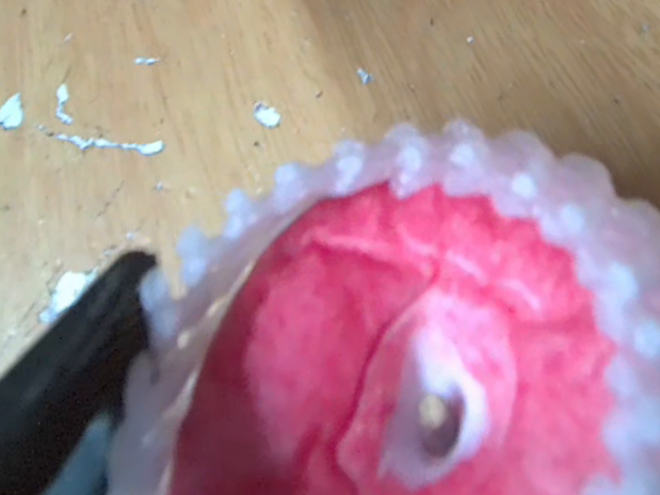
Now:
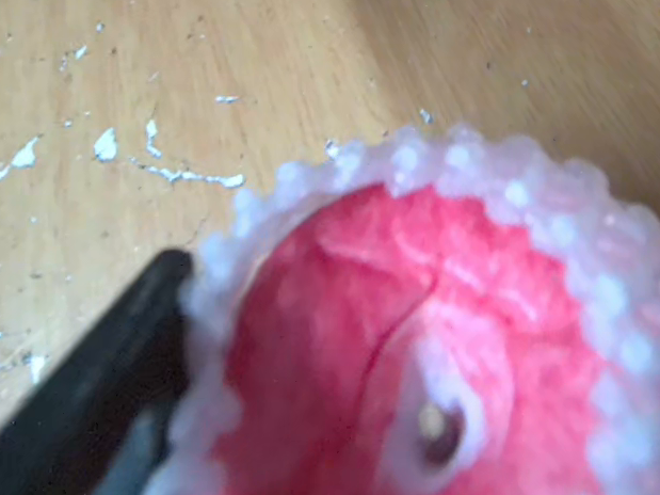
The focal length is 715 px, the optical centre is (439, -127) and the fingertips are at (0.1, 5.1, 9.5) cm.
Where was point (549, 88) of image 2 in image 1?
[496, 44]
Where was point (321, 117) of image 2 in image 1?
[250, 78]
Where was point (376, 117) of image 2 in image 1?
[310, 78]
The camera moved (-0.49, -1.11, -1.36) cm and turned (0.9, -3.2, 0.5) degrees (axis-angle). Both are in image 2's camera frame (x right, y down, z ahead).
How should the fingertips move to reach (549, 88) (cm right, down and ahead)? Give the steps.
Same point in image 1: (496, 44)
Lens distortion: small, but non-square pixels can throw off triangulation
Estimated depth: about 19.0 cm
Right of the camera: about 2.9 cm
Down from the camera: about 5.3 cm
From the fingertips = (right, down, depth) - fingertips = (2.9, 5.3, 19.0) - (0.1, 5.1, 9.5) = (2.8, 0.2, 9.5) cm
Between the fingers? no
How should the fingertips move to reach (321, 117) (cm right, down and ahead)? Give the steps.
Same point in image 1: (250, 78)
Lens distortion: small
Corrected for the turn = (250, 78) rotated by (-0.9, 3.2, -0.5) degrees = (293, 89)
Parallax in x = 293 - 321 = -28 px
Pixels from centre = 293 - 439 = -146 px
Depth = (focal length * move right - pixels from centre * move ahead) / parallax = (715 * (-0.49) - (-146) * (-1.36)) / (-28) = (-350.35 - 198.56) / (-28) = -548.91 / (-28) = 19.6 cm
Right of the camera: about -3.3 cm
Down from the camera: about 6.3 cm
From the fingertips = (right, down, depth) - fingertips = (-3.3, 6.3, 19.6) - (0.1, 5.1, 9.5) = (-3.4, 1.2, 10.1) cm
Between the fingers? no
